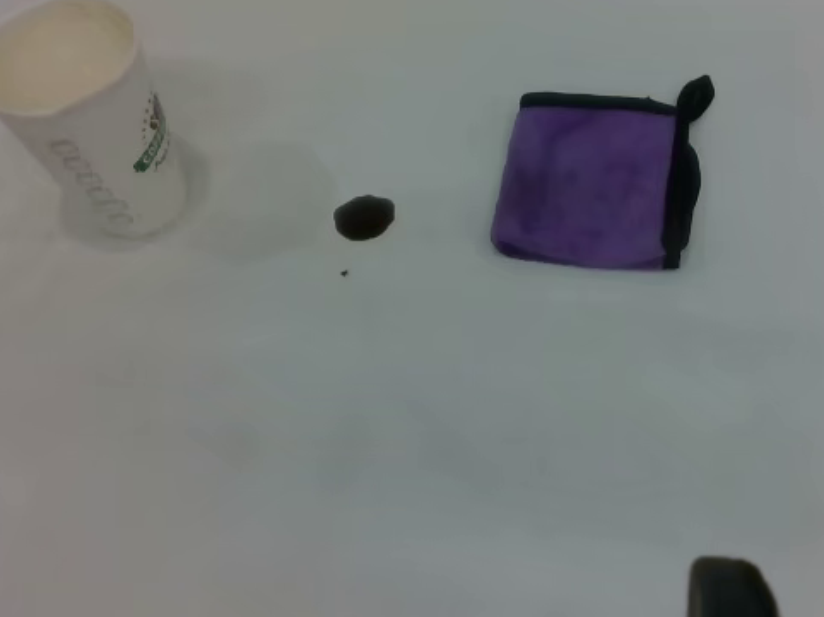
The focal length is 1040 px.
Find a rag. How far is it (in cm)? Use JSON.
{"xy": [588, 183], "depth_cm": 59.9}
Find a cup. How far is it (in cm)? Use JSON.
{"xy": [89, 122], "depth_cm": 51.7}
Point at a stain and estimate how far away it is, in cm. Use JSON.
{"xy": [364, 217], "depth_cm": 60.9}
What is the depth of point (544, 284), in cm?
57.4
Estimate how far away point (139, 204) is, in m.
0.587
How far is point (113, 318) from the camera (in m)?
0.584
